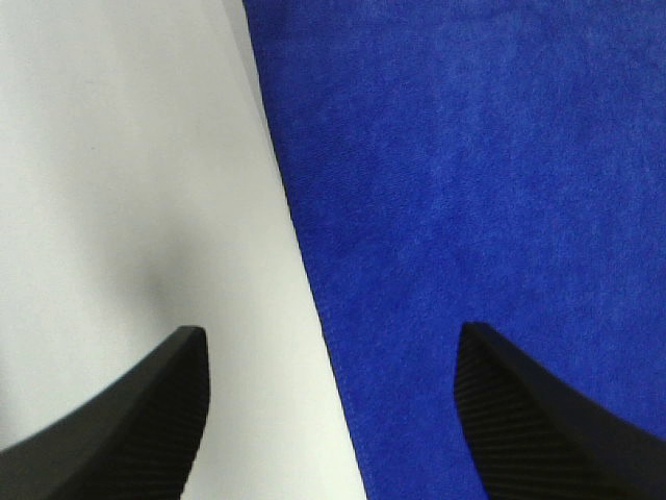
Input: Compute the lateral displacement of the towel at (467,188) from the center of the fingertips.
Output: right 8.1 cm
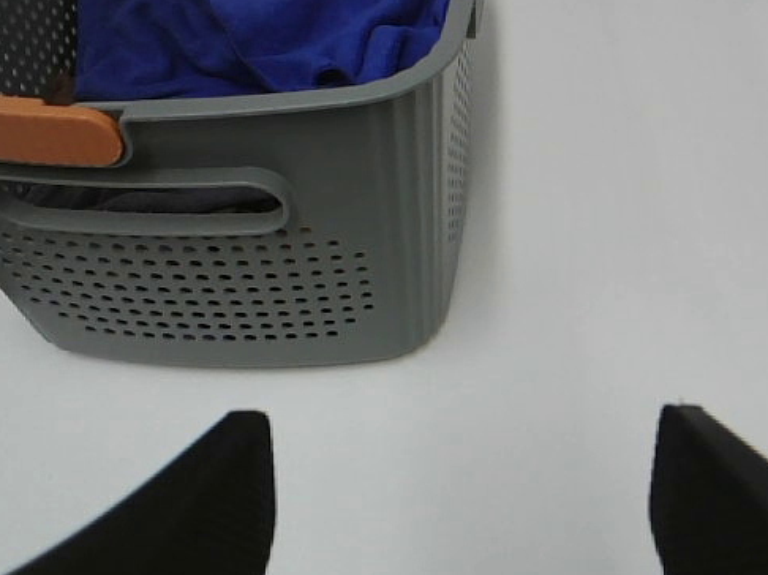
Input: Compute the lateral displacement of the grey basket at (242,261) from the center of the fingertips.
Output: left 9.3 cm
